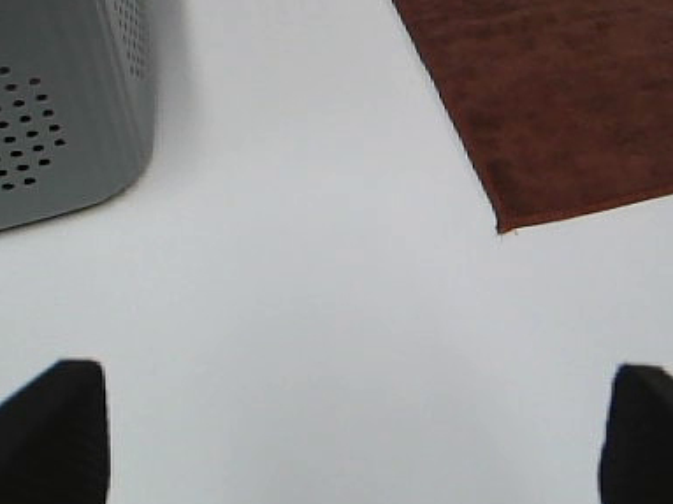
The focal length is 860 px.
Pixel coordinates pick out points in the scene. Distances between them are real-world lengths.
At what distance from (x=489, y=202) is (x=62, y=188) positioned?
226 mm

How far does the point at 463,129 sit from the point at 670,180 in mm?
118

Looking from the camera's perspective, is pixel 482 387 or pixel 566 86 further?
pixel 566 86

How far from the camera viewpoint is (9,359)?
0.423 metres

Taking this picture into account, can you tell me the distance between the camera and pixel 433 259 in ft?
1.470

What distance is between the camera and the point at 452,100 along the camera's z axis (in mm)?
519

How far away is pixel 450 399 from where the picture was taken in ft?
1.310

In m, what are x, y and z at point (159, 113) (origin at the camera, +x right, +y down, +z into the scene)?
(-0.107, -0.084, 0.523)

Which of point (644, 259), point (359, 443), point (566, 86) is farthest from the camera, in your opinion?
point (566, 86)

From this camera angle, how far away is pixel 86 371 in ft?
0.369

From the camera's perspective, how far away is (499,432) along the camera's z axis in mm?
389

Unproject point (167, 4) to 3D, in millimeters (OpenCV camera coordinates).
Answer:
(-116, -170, 590)

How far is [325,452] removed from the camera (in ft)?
1.270

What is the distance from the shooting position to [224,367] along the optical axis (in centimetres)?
41.5

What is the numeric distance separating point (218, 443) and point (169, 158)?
0.595 feet

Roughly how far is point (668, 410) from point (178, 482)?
30.9 cm

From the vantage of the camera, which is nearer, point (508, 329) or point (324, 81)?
point (508, 329)
